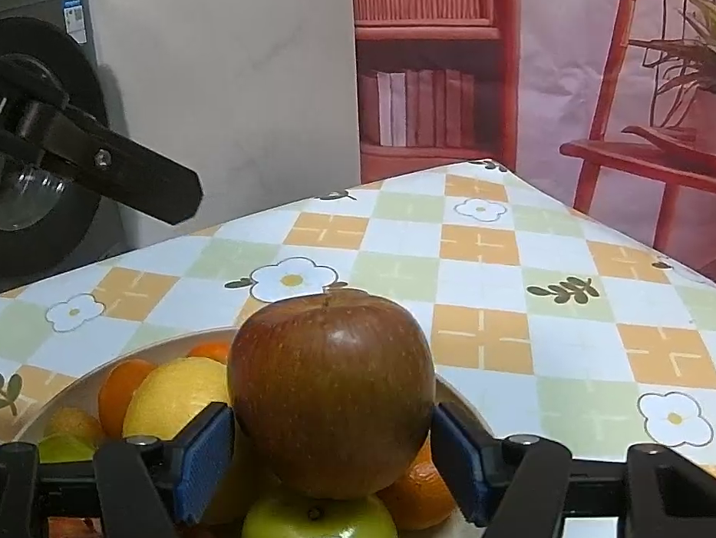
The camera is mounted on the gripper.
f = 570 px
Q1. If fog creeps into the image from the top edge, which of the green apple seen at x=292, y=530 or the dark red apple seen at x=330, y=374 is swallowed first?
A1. the dark red apple

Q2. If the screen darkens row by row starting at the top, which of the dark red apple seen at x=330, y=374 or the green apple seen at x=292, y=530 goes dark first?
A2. the dark red apple

